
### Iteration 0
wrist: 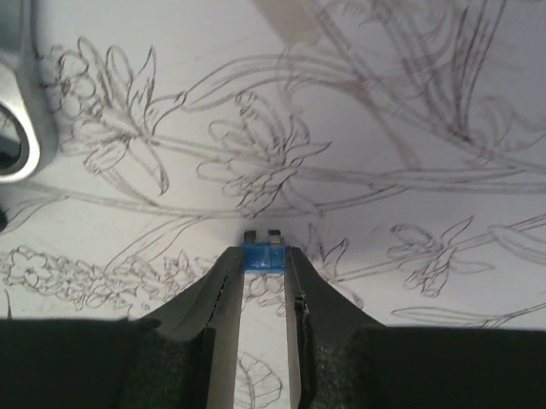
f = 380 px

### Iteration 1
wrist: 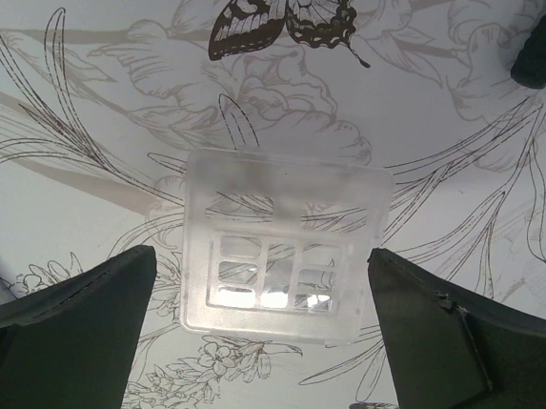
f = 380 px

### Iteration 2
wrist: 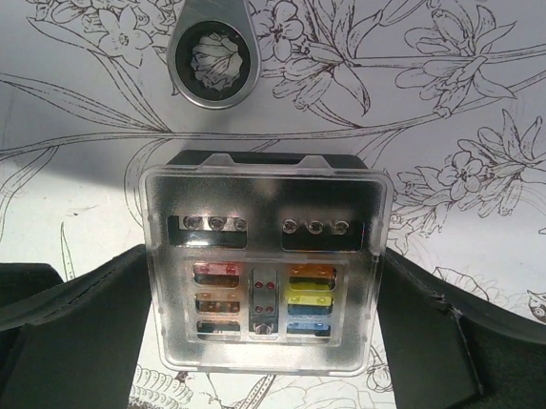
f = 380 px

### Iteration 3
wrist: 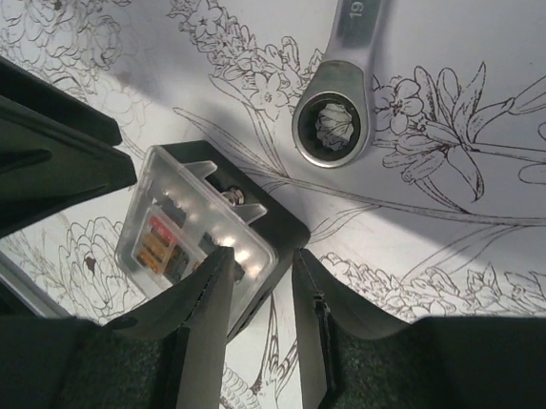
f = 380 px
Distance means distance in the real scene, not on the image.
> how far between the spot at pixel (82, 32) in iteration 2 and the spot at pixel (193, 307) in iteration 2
0.118 meters
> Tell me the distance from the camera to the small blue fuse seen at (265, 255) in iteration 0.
0.145 meters
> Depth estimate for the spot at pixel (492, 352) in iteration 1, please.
0.073 meters
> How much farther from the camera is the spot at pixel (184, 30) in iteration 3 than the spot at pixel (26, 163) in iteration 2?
0.031 meters
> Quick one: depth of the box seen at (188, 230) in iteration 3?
0.183 meters
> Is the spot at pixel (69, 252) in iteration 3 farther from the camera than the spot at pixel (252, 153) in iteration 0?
Yes
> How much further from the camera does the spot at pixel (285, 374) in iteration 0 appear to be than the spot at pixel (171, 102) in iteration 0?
0.059 meters
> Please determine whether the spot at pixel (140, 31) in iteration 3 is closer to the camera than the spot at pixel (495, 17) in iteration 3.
No
